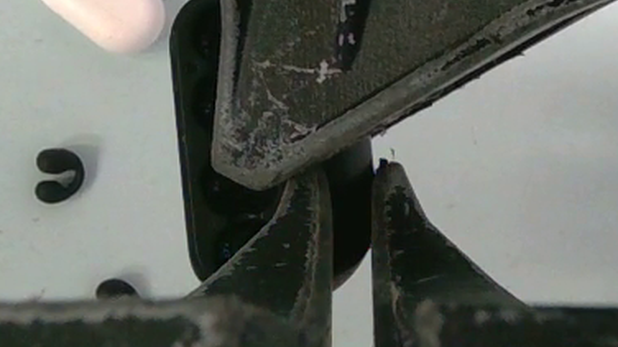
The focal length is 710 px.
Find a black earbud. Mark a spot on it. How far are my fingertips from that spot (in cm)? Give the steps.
Where the fingertips would meet: pixel (356, 176), depth ≈ 14.9 cm
Black earbud: pixel (55, 161), depth ≈ 34.0 cm
Ahead = object depth − fingertip depth = 34.0 − 14.9 = 19.1 cm
Right of the fingertips ≈ -14.6 cm
Down from the fingertips ≈ 1.5 cm
Total distance = √(ahead² + right² + down²) = √(19.1² + (-14.6)² + 1.5²) = 24.1 cm
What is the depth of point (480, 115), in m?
0.434
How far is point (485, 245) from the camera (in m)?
0.424
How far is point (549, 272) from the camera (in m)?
0.438
